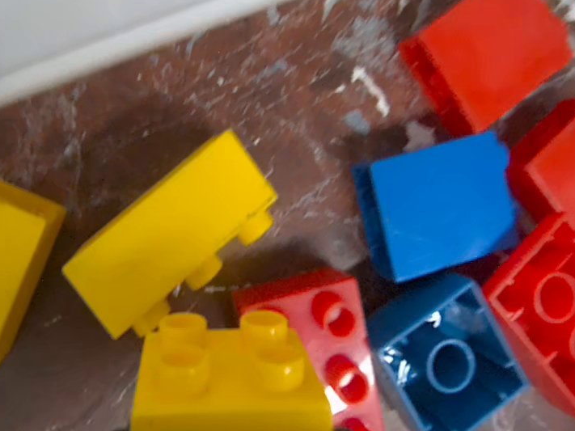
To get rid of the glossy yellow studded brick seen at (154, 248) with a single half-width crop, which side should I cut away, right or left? left
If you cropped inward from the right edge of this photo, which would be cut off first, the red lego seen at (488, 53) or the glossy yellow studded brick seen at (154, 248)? the red lego
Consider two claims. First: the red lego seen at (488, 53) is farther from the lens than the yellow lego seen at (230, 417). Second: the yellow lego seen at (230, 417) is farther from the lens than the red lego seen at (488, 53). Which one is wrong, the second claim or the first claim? the second claim
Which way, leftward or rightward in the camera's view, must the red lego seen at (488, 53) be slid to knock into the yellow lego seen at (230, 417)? leftward
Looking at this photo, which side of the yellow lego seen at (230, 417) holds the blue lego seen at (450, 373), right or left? right
